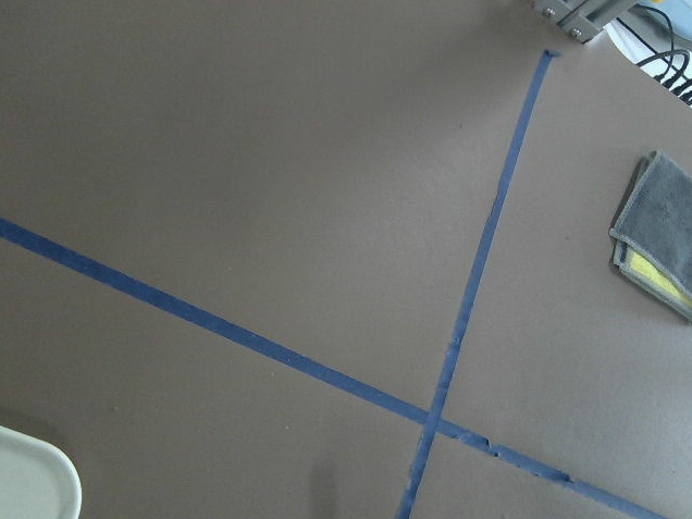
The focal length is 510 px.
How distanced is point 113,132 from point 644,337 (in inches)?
17.81

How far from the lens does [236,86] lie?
0.348m

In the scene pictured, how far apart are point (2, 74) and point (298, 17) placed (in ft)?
0.646

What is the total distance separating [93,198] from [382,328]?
0.668 feet

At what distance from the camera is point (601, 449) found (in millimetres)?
407

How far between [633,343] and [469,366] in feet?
0.558

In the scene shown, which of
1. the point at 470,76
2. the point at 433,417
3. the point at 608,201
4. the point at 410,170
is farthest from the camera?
the point at 608,201

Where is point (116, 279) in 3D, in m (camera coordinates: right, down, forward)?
(-0.136, 0.012, 0.301)

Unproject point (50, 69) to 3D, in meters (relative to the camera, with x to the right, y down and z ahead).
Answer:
(-0.179, -0.116, 0.307)

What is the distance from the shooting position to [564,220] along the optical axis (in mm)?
434

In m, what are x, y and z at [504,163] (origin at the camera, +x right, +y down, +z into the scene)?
(0.131, -0.079, 0.420)

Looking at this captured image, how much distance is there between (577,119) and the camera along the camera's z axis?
0.459m

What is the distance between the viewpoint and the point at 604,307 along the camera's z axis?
43.3cm

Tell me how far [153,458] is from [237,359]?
0.238 ft

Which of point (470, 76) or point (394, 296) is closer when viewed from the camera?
point (394, 296)

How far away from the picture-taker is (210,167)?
0.332 metres

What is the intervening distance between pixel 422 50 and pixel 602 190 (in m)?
0.205

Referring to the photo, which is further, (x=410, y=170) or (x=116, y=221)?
(x=410, y=170)

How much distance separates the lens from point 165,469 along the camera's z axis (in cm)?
29.3

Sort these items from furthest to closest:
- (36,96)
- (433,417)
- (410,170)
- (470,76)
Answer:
1. (470,76)
2. (410,170)
3. (433,417)
4. (36,96)

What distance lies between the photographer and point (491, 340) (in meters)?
0.387

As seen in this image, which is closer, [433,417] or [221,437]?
[221,437]

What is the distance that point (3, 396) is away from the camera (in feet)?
0.888
